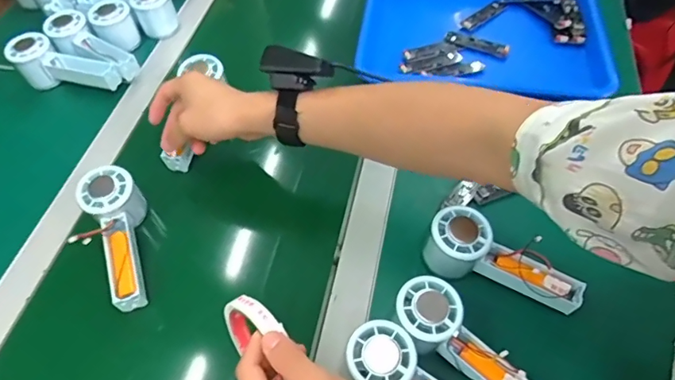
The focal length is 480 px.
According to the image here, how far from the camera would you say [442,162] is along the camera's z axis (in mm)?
437

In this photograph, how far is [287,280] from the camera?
2.330 ft

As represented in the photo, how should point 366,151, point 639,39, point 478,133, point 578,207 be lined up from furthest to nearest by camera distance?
point 639,39 > point 366,151 > point 478,133 > point 578,207

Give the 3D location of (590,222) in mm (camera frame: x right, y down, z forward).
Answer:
(176, 23, 334)

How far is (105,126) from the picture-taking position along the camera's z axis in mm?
638

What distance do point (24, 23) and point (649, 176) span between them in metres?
0.912

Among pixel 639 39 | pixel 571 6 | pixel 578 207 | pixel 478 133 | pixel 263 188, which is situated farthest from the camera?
pixel 639 39

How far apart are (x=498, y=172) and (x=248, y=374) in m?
0.265

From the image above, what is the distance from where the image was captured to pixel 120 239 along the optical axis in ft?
1.634

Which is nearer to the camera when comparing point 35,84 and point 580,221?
point 580,221

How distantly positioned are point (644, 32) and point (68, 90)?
1.190 m

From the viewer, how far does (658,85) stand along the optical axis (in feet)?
4.694

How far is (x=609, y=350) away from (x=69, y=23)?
30.51 inches

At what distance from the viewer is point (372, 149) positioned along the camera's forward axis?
0.456 meters

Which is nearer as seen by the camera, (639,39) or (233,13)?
(233,13)

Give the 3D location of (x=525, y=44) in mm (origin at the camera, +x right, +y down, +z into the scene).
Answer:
(267, -206, 685)

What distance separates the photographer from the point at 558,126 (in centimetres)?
34.5

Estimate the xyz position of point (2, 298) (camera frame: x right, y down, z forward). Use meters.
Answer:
(-0.348, 0.113, 0.500)

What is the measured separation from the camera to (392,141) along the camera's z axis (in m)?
0.439

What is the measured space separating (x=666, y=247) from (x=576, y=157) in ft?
0.248

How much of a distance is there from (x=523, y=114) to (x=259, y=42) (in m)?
0.725

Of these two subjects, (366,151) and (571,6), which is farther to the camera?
(571,6)

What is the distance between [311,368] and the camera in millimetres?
361
